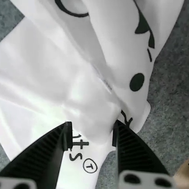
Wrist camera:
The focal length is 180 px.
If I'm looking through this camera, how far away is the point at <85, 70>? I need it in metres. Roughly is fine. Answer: The depth is 0.14 metres.
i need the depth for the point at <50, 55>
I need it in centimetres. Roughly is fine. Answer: It's 14 centimetres away.
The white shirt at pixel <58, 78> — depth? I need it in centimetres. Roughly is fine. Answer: Its depth is about 14 centimetres.
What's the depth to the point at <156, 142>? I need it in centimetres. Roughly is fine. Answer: That's 17 centimetres.
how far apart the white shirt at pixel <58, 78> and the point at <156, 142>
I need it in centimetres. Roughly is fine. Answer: Approximately 11 centimetres.
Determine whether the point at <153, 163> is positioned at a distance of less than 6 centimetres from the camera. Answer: no
